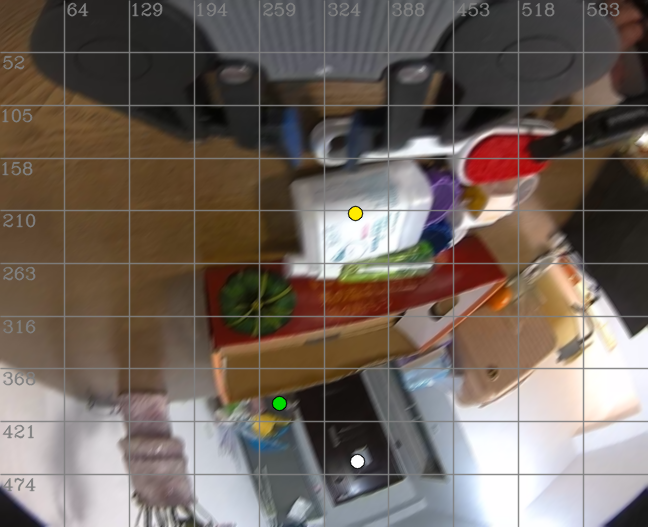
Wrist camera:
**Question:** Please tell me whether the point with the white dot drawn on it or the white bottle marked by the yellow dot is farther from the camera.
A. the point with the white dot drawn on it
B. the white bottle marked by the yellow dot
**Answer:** A.

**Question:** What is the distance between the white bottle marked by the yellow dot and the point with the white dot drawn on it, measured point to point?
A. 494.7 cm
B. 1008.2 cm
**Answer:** A.

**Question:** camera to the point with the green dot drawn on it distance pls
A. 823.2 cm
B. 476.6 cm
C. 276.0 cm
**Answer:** C.

